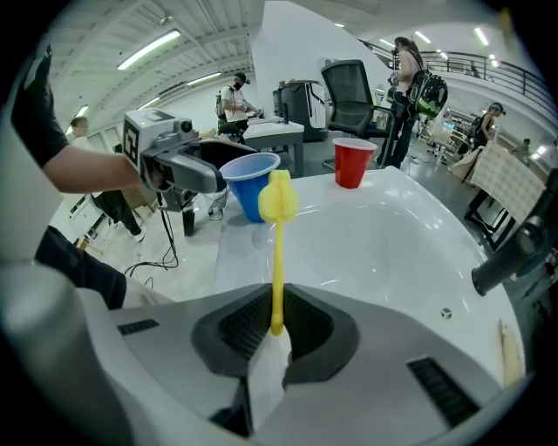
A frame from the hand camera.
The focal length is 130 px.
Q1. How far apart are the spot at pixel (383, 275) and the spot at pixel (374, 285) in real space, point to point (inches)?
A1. 0.7 inches

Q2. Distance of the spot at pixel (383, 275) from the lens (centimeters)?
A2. 13.3 centimeters

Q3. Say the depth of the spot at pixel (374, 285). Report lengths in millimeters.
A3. 129 millimeters

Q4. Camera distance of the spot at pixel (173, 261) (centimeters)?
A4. 104.8 centimeters

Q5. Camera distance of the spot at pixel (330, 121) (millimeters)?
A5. 1105 millimeters

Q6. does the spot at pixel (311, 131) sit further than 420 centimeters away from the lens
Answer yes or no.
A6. no

